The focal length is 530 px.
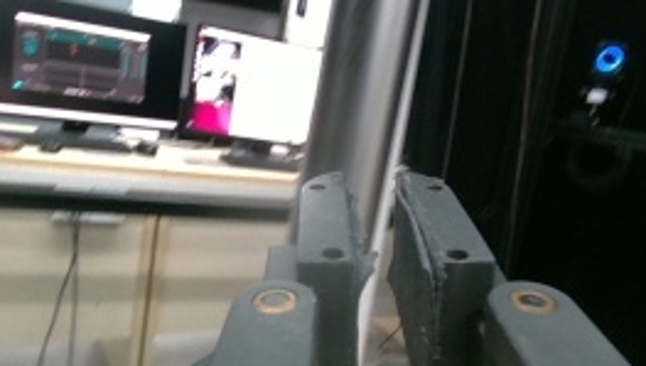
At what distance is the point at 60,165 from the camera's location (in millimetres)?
1217

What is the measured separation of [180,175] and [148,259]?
253 millimetres

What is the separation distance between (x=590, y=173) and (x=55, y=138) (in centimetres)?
144.8

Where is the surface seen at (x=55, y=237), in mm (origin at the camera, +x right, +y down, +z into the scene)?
(-651, 131, 1282)

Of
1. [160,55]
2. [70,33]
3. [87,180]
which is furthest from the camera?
[160,55]

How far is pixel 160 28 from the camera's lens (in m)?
1.60

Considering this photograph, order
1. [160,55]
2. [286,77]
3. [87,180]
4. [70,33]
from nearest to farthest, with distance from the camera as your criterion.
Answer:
[87,180] < [70,33] < [160,55] < [286,77]

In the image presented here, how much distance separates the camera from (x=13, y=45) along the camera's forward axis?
4.702 ft

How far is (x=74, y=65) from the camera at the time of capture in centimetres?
151.3

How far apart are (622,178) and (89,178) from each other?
1282mm

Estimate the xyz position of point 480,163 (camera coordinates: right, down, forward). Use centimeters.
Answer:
(41.8, -5.2, 141.9)

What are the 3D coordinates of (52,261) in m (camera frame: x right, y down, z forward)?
(-0.663, 0.193, 1.293)

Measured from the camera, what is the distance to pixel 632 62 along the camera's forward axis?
128.4cm

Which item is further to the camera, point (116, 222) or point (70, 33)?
point (70, 33)

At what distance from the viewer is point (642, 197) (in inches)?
50.08

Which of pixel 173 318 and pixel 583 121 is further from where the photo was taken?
pixel 173 318

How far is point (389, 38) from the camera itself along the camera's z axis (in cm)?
9.7

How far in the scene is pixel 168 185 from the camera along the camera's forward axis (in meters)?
1.30

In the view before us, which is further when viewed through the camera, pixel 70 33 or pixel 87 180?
pixel 70 33

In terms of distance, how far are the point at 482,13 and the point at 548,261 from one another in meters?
0.70

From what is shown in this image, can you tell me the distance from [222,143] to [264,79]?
0.26 metres

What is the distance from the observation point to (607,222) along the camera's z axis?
1.35 m

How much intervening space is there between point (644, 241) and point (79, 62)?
1.56 meters
